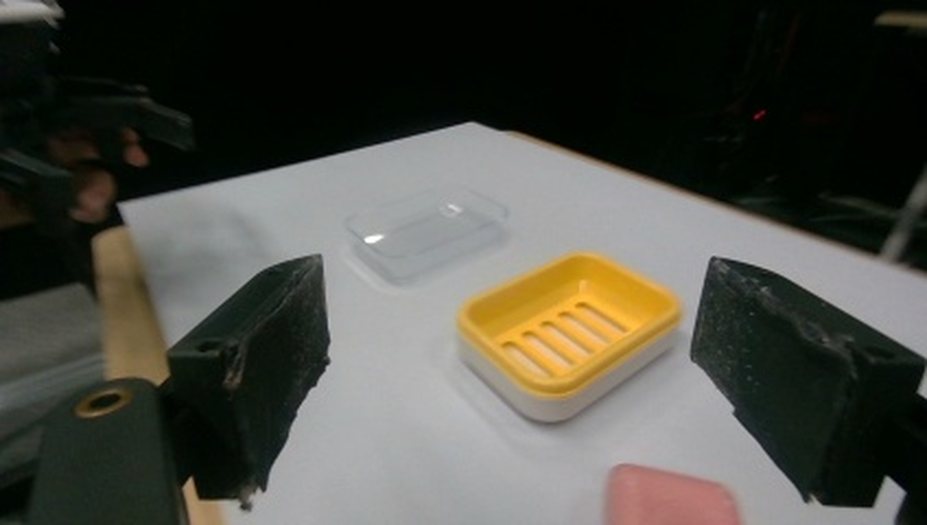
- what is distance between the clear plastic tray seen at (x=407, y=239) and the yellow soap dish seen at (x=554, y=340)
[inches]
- They're about 7.6in apart.
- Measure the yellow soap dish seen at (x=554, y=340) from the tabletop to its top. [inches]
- It stands 1.4in high.
